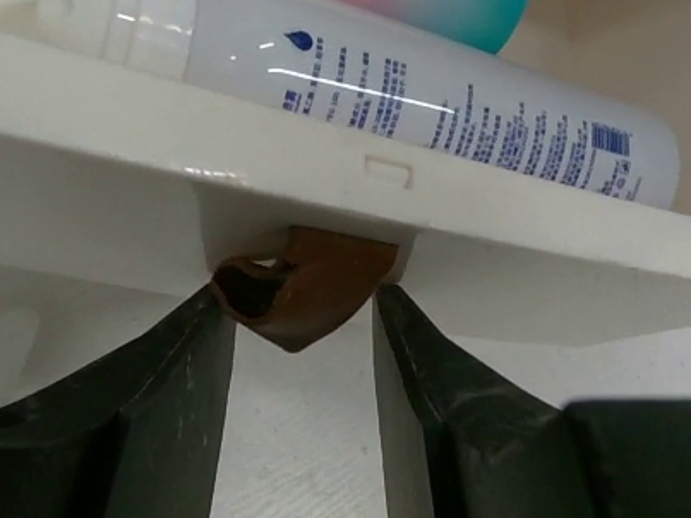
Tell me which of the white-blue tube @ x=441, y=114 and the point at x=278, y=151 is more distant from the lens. The white-blue tube @ x=441, y=114
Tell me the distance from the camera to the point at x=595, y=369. 32.6 cm
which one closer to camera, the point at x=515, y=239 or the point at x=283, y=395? The point at x=515, y=239
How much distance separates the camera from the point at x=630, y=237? 13.1 cm
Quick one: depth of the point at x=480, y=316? 18.5 cm
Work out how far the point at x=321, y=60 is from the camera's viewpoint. 13.2 cm
